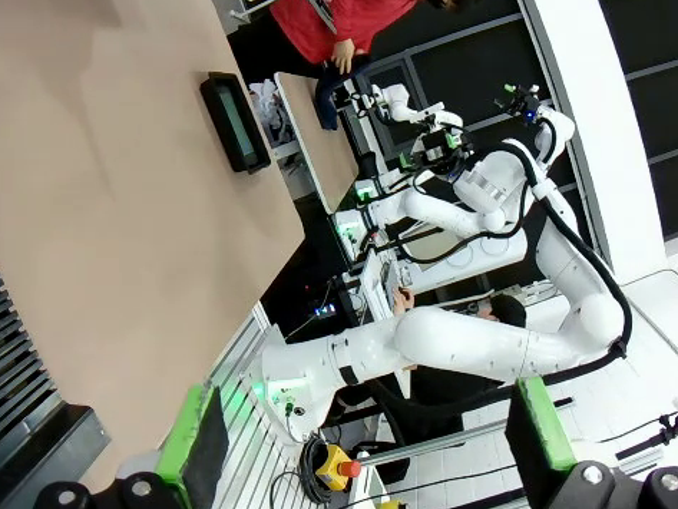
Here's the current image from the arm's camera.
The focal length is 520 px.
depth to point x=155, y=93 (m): 0.7
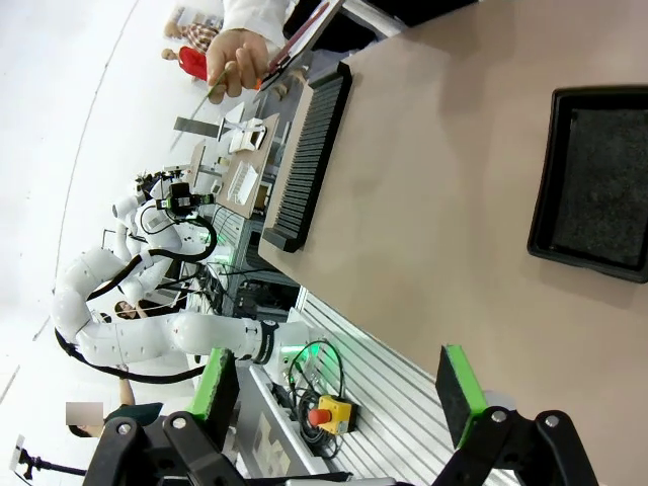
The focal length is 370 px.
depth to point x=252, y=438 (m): 1.2
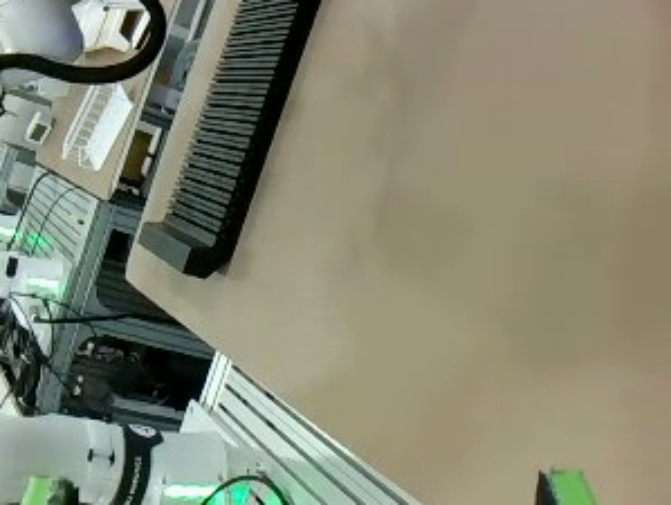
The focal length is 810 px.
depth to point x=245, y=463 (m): 1.0
